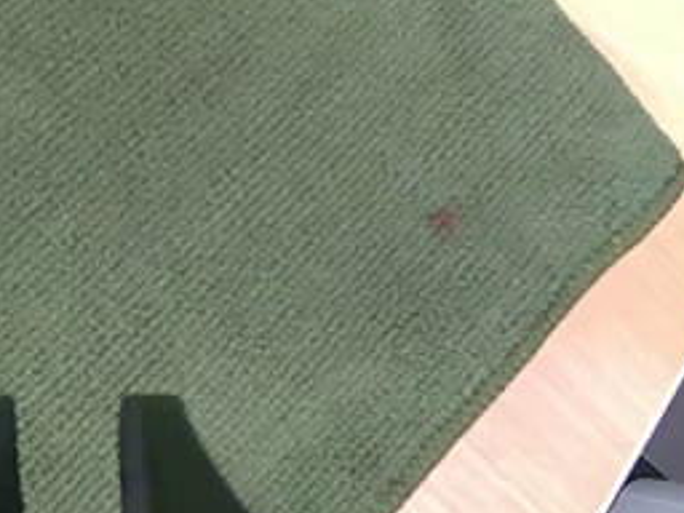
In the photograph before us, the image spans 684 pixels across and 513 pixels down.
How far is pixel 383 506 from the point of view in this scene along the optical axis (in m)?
0.207

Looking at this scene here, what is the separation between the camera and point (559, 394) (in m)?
0.250

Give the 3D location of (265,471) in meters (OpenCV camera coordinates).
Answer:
(-0.015, 0.041, 0.201)

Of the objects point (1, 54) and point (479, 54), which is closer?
point (1, 54)

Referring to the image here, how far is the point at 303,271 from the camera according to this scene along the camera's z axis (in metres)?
0.208

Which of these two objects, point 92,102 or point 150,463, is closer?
point 150,463

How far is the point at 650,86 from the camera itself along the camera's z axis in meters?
0.272

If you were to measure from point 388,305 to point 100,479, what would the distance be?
0.067 metres

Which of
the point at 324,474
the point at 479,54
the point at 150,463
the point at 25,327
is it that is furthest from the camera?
the point at 479,54

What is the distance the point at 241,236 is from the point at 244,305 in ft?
0.044

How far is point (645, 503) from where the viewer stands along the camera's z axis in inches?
36.10

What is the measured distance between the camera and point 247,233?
20.3 cm

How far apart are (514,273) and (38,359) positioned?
0.329 feet

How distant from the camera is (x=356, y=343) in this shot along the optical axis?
210 millimetres

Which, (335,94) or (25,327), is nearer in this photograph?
(25,327)

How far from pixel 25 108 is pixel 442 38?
9.2 centimetres

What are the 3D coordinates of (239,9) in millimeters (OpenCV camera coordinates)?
(-21, -50, 208)

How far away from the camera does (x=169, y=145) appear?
198 mm

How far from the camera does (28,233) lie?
184mm

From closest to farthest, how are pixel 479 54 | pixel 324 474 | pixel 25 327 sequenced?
1. pixel 25 327
2. pixel 324 474
3. pixel 479 54

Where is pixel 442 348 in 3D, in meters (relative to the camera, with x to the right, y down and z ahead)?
(0.019, 0.018, 0.216)

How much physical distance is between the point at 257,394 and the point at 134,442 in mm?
93

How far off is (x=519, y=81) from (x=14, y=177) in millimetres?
112
